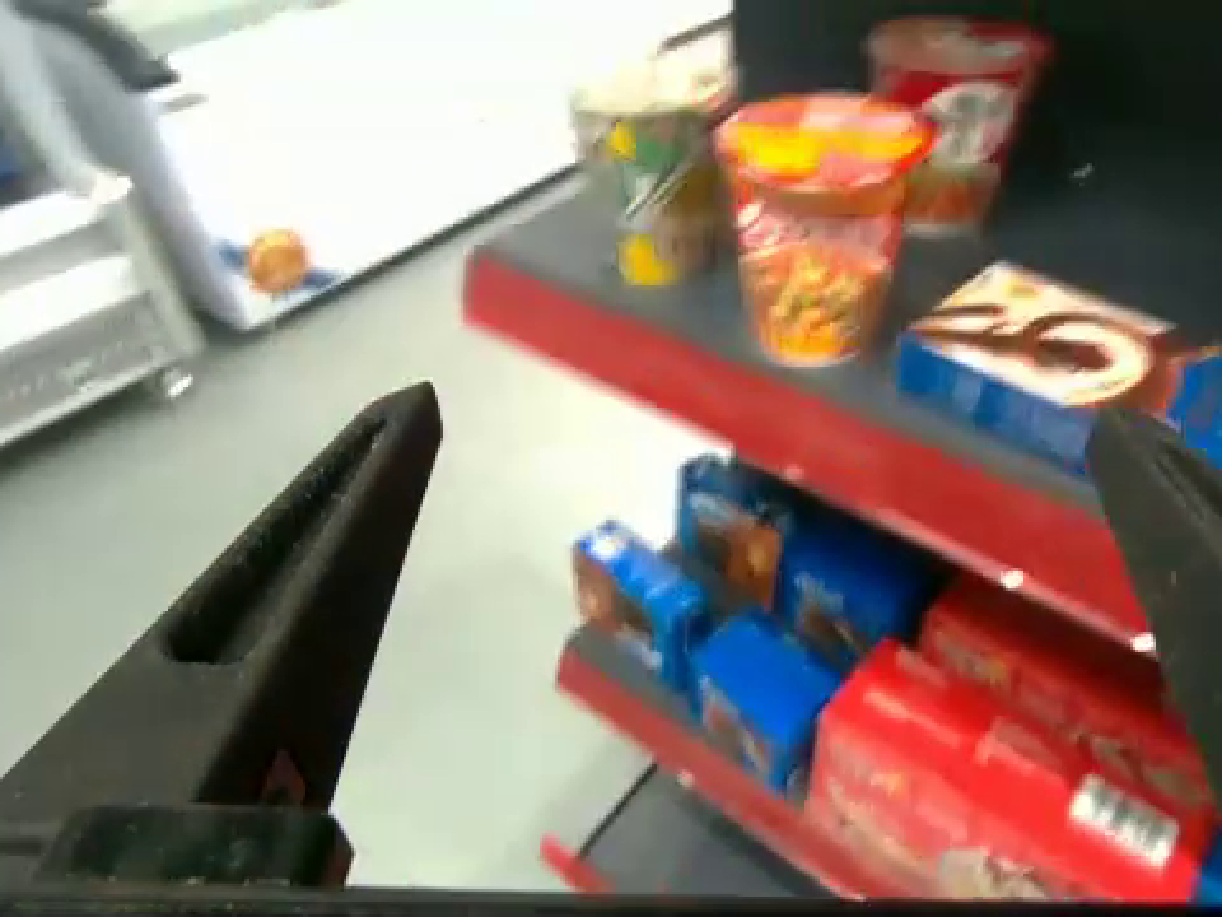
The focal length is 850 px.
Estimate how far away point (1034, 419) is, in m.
0.357
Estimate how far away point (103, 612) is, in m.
1.706
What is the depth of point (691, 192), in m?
0.449
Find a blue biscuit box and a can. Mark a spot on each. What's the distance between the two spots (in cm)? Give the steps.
Blue biscuit box: at (767, 686), depth ≈ 68.1 cm
Can: at (642, 110), depth ≈ 41.3 cm
Difference across the image ≈ 35.8 cm
Depth difference = 68.1 − 41.3 = 26.8 cm
Straight-line distance = √(difference across the image² + depth difference²) = √(35.8² + 26.8²) = 44.7 cm
